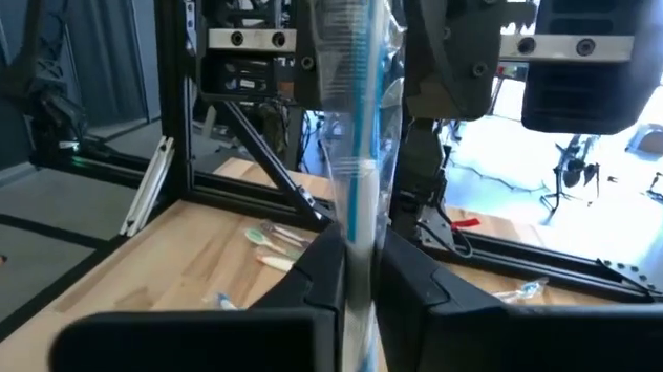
(1) Estimate depth: the spot at (28, 269). I need it in cm. Answer in JSON.
Solution: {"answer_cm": 39.2}
(2) If I'm looking through this camera, how far away is the spot at (158, 303)? I need it in cm. Answer in JSON.
Solution: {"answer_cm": 37.6}
(3) Estimate how far the spot at (158, 303) lies from the spot at (549, 80) in the physical scene. I need it in cm. Answer in JSON.
Solution: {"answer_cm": 40.6}
(4) Along the viewing direction, how far away is the spot at (561, 48)? I need it in cm. Answer in JSON.
Solution: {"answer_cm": 12.7}
(5) For the log: distance between the spot at (490, 43) and the spot at (561, 48)? I need it in cm. Answer in JSON.
Solution: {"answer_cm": 3.2}
(6) Along the viewing direction, how far away is the spot at (244, 138)? I need it in cm. Answer in JSON.
Solution: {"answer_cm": 49.5}
(7) For the spot at (78, 349) and the spot at (490, 43), whose distance to the camera is larger? Answer in JSON.
Solution: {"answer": "spot at (490, 43)"}
